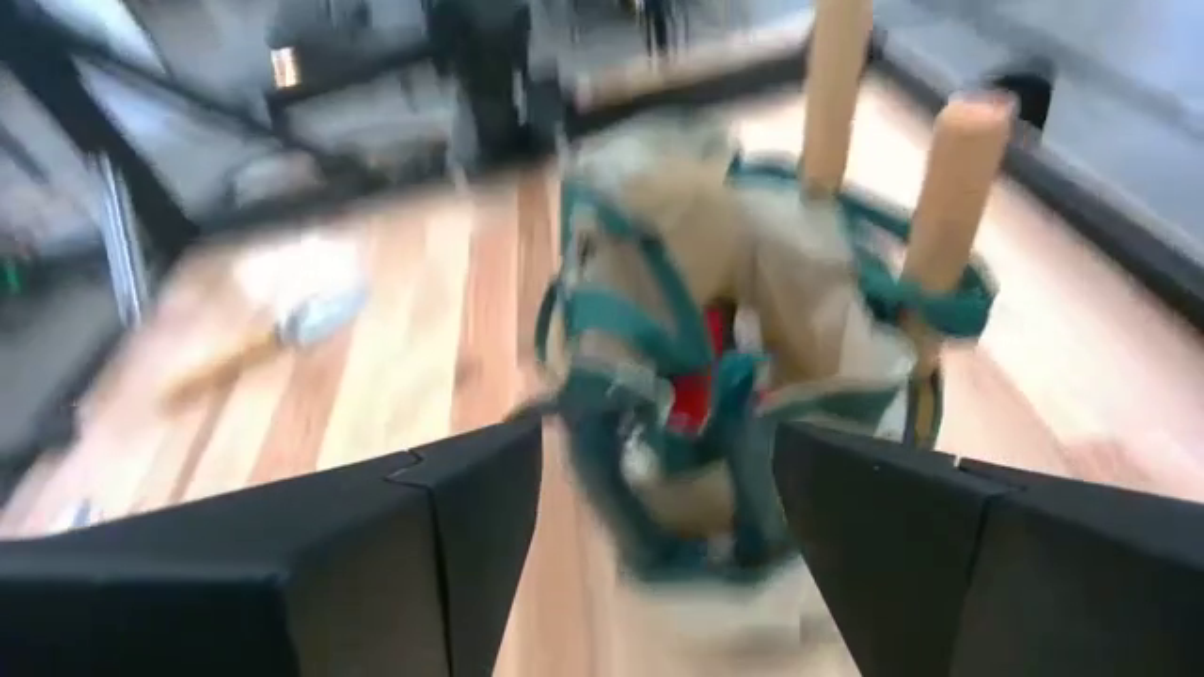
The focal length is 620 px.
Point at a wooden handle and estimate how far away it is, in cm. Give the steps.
Location: (838, 29)
Opposite edges: (807, 93), (855, 100)
Size in the image = sqrt((855 - 807)^2 + (100 - 93)^2) = 49 px
Real size: about 1.7 cm
Distance = focal length * real size / size in the image = 620 * 1.7 / 49 = 21.5 cm
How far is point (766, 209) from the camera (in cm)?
25.0
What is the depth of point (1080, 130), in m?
1.854
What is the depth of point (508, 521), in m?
0.081
